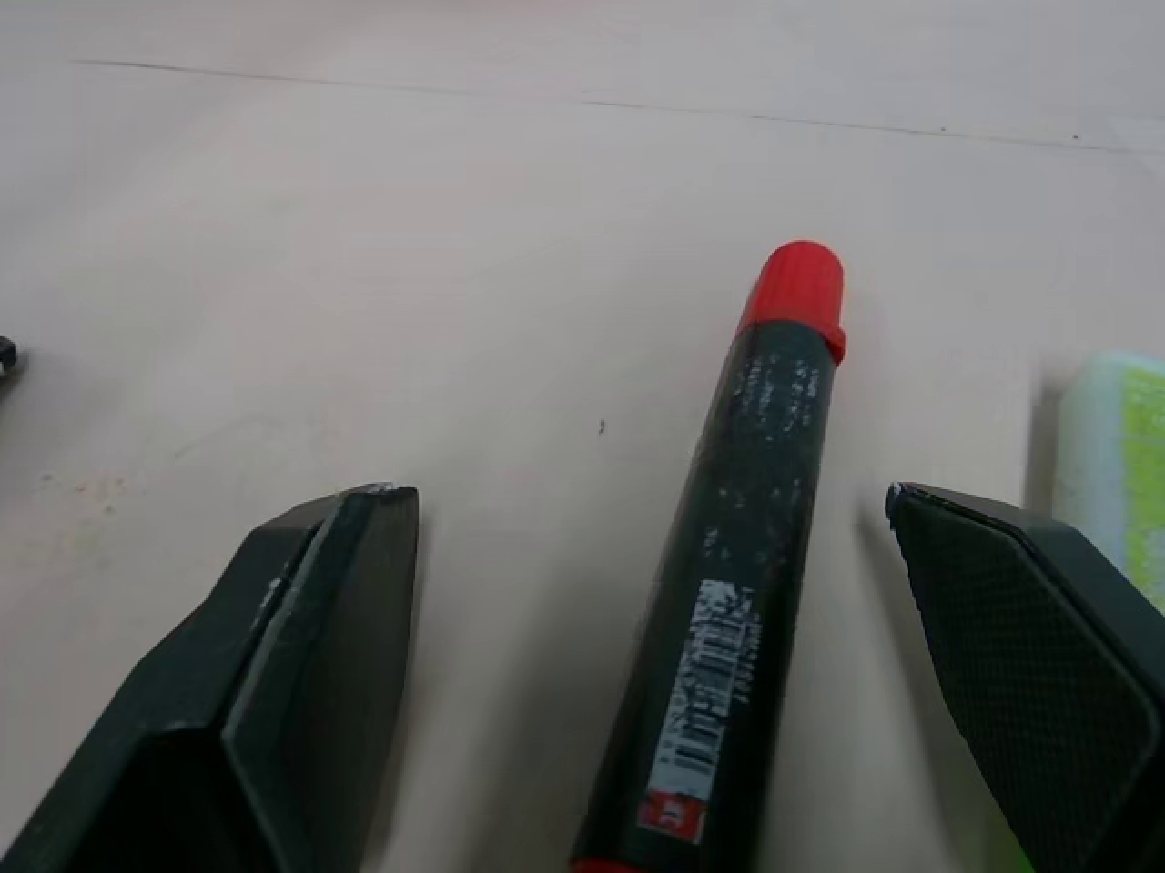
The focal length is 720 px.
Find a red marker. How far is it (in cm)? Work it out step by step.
Location: (747, 544)
Endpoints: (665, 548), (800, 590)
Size in pixels = sqrt((800 - 665)^2 + (590 - 548)^2) = 141 px
Actual size: about 1.7 cm
Depth = focal length * actual size / size in pixels = 720 * 1.7 / 141 = 8.7 cm
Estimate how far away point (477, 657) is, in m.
0.099
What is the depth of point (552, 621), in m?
0.103
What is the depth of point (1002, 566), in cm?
7.3
